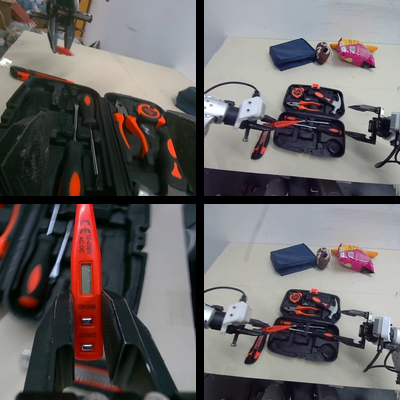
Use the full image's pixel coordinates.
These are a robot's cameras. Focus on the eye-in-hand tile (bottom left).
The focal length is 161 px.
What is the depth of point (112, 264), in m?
0.21
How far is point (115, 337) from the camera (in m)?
0.06
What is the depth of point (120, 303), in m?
0.07
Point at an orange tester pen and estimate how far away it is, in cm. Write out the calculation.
Position in the image: (86, 252)
Edge pixels: (71, 282), (101, 281)
Apparent size = sqrt((101 - 71)^2 + (282 - 281)^2) = 30 px
True size: about 1.7 cm
Depth = focal length * true size / apparent size = 161 * 1.7 / 30 = 9.1 cm
